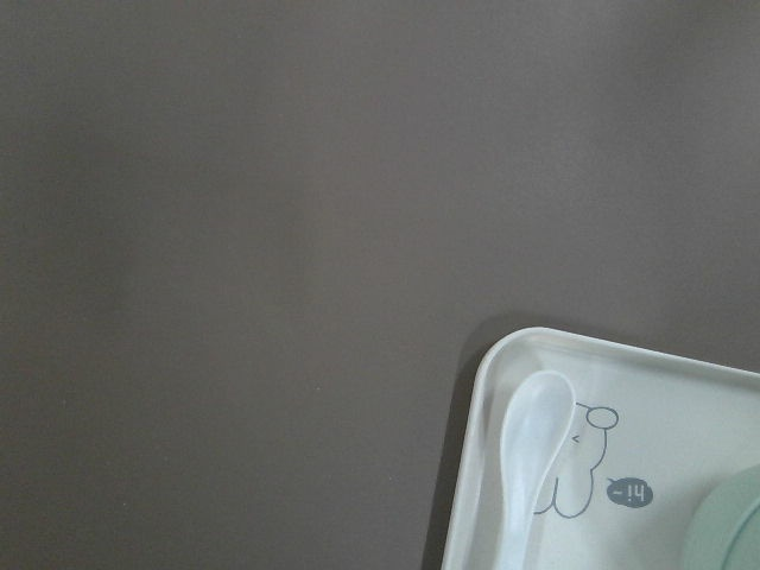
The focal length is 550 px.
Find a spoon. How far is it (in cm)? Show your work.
Position in the image: (542, 404)
Endpoints: (500, 532), (553, 372)
Size in the image = √((553 − 500)² + (532 − 372)²) = 169 px
Actual size ≈ 8.5 cm
Depth = focal length × actual size ÷ size in the image = 550 × 8.5 ÷ 169 = 27.7 cm
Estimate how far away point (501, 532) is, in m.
0.277
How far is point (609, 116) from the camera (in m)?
0.323
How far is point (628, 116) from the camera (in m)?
0.325
